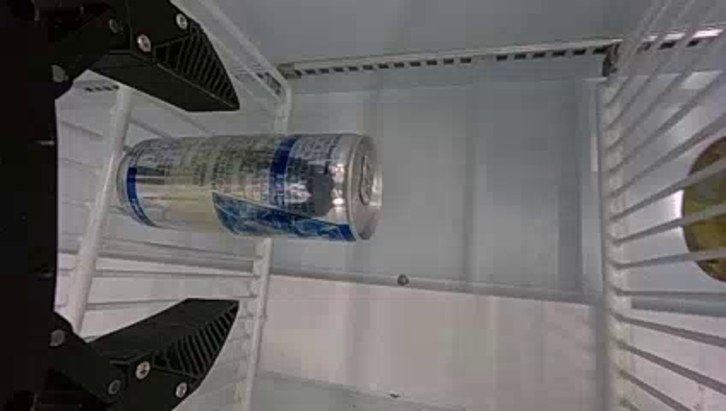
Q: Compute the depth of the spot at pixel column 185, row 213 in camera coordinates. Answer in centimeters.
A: 18.5
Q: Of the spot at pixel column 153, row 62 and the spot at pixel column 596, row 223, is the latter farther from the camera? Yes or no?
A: yes
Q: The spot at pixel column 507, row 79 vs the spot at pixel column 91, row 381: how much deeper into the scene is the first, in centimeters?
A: 22.9
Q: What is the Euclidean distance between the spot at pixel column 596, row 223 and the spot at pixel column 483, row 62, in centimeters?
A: 15.9
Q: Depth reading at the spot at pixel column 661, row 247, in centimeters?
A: 27.4
